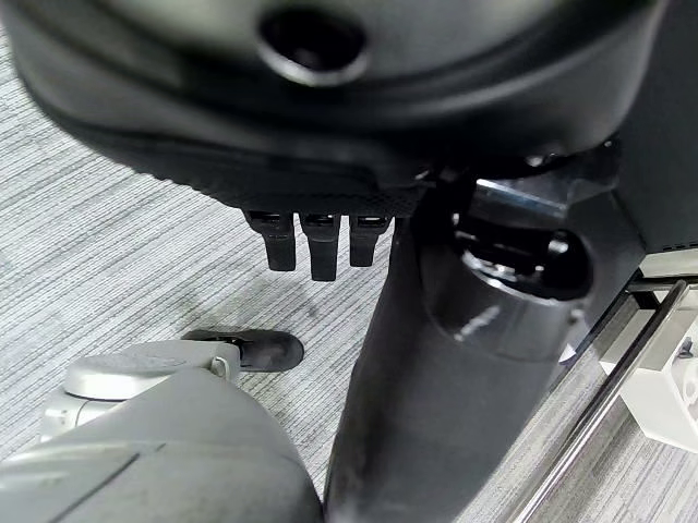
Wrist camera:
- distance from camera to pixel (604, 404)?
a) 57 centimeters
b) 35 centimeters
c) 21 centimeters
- a
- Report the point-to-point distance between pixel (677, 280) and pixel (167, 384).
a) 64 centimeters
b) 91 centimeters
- b
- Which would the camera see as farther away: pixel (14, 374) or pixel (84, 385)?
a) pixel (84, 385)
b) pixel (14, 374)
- b
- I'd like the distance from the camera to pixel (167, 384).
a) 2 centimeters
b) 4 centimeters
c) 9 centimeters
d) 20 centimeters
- d
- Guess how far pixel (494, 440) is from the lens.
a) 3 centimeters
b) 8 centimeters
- b
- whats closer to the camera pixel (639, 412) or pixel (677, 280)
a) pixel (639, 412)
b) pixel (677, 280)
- b
